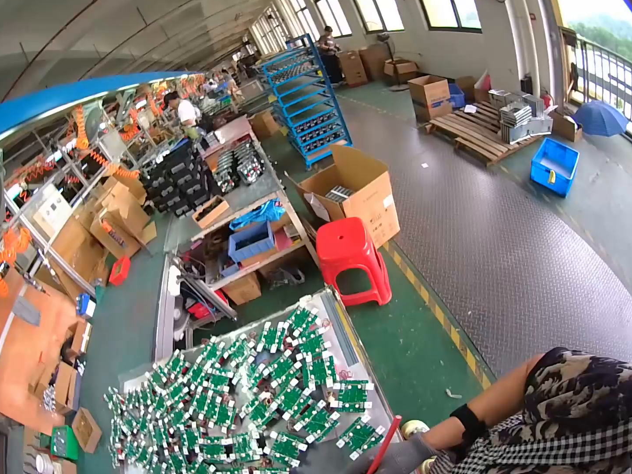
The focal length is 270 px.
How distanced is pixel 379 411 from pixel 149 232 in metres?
1.923

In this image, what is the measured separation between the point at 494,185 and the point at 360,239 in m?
1.571

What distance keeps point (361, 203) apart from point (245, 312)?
120.1cm

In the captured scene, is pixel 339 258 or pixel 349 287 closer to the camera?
pixel 339 258

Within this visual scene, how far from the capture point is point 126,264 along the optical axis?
1.490m

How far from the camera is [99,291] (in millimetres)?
1427

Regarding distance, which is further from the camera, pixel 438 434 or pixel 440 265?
pixel 440 265

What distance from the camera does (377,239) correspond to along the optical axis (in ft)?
6.276

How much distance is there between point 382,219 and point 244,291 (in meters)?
1.113

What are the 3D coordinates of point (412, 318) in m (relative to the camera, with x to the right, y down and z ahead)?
(0.580, 0.474, 1.469)

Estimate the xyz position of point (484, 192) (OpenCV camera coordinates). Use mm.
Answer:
(1469, -394, 1980)

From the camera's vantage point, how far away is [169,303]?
1.225 m

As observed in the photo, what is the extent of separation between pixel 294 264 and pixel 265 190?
1.872 ft

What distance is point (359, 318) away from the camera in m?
1.638

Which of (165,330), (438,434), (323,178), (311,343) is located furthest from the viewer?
(323,178)

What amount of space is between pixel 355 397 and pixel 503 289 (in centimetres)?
136.2

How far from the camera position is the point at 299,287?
196.3 cm

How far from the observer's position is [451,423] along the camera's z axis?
264 millimetres

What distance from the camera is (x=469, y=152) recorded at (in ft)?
8.008

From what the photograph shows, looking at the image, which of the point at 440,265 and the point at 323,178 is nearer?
the point at 440,265

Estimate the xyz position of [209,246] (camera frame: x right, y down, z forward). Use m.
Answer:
(-0.837, 0.068, 2.013)

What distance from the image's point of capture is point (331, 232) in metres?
1.467

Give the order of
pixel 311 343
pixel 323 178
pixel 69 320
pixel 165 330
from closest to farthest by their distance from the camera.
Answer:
pixel 311 343 → pixel 165 330 → pixel 69 320 → pixel 323 178
